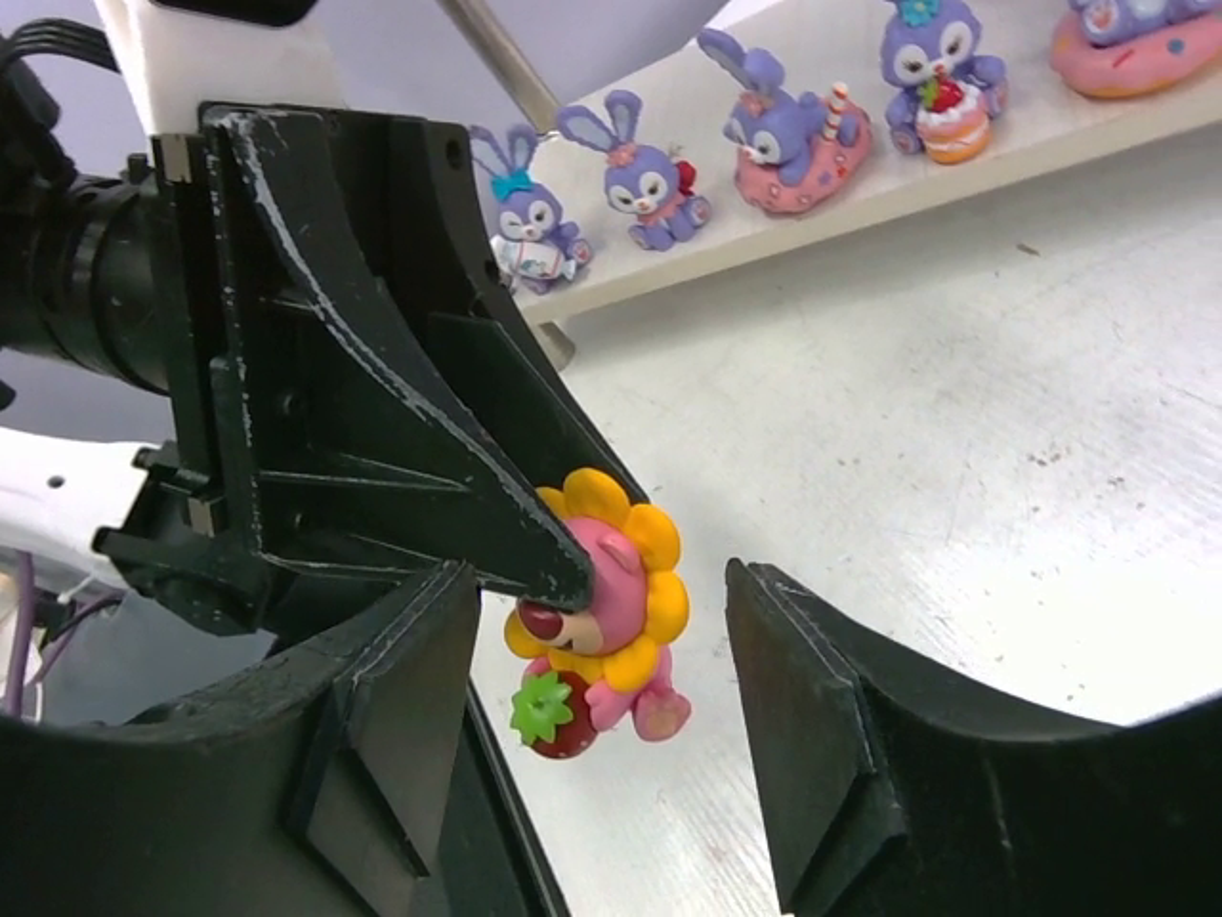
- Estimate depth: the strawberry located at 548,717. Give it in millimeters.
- 180 mm
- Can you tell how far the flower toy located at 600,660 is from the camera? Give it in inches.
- 7.2 in
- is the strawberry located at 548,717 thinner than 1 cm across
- No
